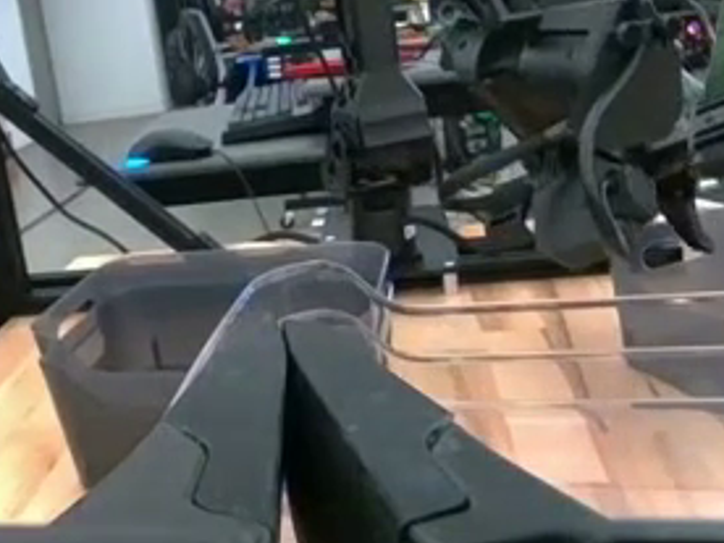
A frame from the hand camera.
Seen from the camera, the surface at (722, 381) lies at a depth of 56.0 cm.
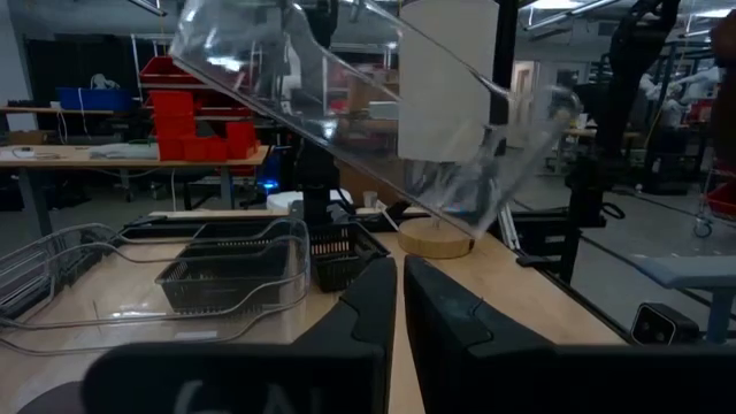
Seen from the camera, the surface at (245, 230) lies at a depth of 69.9 cm.
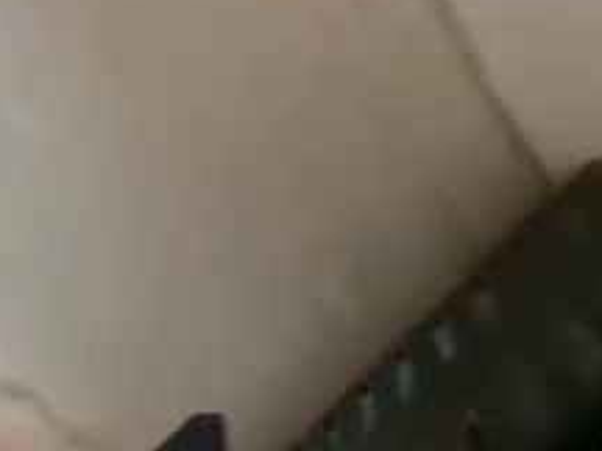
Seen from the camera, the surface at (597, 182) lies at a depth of 11.6 cm.
